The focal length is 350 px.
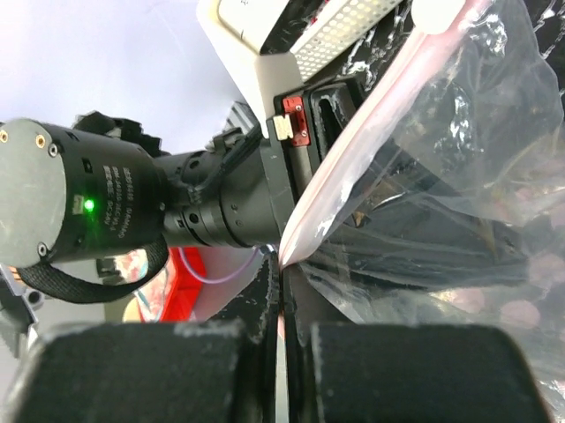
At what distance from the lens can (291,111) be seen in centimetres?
14.1

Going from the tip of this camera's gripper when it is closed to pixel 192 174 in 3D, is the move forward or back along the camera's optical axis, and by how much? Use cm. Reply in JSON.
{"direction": "forward", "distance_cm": 3.2}

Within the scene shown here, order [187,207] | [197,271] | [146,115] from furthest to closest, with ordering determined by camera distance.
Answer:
[197,271], [146,115], [187,207]

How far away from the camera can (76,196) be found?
0.397 feet

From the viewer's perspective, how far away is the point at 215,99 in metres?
0.747

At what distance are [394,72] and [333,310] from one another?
0.262 ft

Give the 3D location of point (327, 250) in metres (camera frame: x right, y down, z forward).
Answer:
(0.020, 0.017, 0.162)

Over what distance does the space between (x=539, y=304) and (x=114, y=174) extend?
0.315m

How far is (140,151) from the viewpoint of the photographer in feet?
0.542

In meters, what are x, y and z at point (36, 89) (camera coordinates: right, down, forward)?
(-0.432, -0.218, 0.591)

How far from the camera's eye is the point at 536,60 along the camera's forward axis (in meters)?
0.289

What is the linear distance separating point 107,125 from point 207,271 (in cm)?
61.5

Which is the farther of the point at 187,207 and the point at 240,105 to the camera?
the point at 240,105

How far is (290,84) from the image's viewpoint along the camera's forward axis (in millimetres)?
154

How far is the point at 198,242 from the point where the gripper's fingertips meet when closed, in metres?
0.065

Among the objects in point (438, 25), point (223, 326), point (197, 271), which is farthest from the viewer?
point (197, 271)

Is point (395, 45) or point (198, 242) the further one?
point (395, 45)

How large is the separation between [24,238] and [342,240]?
12.8 cm

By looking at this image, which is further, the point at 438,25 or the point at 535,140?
the point at 535,140

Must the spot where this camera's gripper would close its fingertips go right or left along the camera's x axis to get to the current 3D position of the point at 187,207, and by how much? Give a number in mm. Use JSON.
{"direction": "left", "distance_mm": 49}

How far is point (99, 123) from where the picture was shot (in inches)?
8.57

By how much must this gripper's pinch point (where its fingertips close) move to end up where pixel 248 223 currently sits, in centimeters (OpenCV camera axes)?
(-1.7, -1.5, 2.3)

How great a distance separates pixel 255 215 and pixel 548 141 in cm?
25.2

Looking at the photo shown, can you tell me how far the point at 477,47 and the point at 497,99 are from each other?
4.8 centimetres

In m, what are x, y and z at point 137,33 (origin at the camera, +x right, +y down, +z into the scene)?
(-0.262, -0.320, 0.603)

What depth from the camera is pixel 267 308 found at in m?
0.087

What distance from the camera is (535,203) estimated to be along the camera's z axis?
27.5cm
